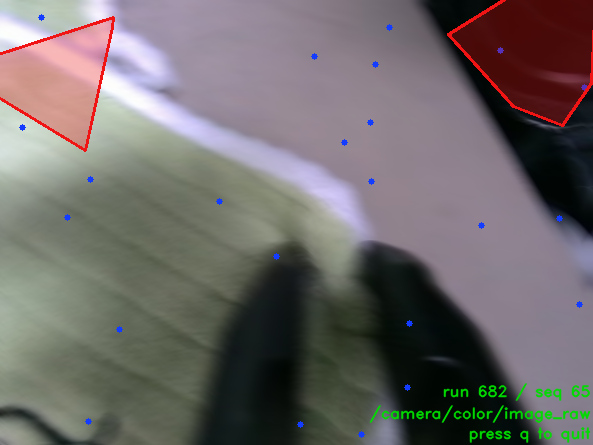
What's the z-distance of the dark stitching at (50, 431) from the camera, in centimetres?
8.1
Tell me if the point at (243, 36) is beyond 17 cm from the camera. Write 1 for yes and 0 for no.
0
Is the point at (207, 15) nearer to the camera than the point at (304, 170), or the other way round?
point at (304, 170)
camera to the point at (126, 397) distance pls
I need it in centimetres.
8.1
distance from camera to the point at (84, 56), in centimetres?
11.7
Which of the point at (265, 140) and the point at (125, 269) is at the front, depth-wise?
point at (125, 269)
